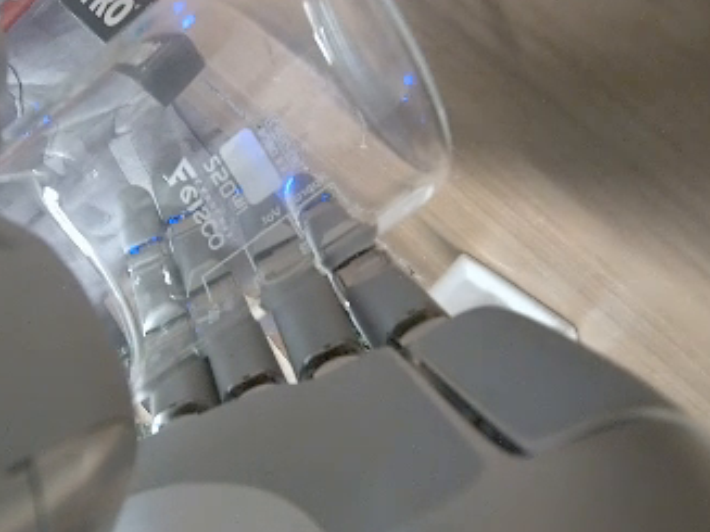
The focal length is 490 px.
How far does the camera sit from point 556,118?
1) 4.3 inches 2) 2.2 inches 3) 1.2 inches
1
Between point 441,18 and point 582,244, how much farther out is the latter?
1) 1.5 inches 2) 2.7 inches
1
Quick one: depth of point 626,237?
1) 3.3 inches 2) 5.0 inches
2
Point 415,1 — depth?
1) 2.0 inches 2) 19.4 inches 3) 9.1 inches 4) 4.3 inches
4
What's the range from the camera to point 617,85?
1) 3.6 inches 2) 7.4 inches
1
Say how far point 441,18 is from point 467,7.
0.4 inches.
